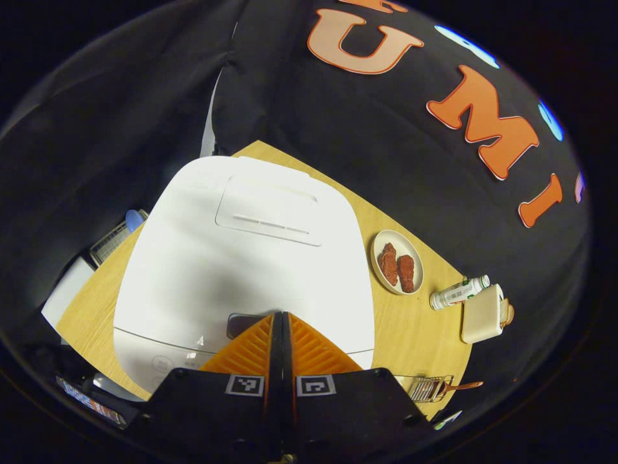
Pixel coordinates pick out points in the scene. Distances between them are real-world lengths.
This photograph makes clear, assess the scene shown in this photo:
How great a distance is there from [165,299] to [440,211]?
78.2cm

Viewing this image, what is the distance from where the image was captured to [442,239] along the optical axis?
685 mm

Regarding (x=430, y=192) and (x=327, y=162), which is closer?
(x=430, y=192)

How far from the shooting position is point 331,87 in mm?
514

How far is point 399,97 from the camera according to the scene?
44.5cm

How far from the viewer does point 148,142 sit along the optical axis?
1.714 feet

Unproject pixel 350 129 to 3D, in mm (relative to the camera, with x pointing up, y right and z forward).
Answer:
(382, 149, 596)

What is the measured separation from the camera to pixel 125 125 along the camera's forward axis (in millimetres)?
362

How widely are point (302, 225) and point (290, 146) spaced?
641 millimetres

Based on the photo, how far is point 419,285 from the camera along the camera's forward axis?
49.0cm

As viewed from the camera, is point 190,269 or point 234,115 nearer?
point 190,269

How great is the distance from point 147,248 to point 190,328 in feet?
0.289

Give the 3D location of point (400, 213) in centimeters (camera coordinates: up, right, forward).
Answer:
(7.9, 34.9, 72.9)

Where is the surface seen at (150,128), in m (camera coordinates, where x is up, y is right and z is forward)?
(0.433, -0.544, 0.484)

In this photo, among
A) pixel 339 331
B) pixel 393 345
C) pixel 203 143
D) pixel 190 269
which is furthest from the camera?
pixel 203 143

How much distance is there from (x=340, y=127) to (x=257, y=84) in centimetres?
39.5

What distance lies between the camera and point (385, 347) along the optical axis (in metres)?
0.375

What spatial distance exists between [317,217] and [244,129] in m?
0.792

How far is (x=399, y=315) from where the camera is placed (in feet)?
1.452

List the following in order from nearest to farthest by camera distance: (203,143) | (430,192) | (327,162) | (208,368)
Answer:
(208,368), (430,192), (327,162), (203,143)

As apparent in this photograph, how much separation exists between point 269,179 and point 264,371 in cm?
24.4

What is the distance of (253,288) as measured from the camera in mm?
170

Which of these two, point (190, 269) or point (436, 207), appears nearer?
point (190, 269)
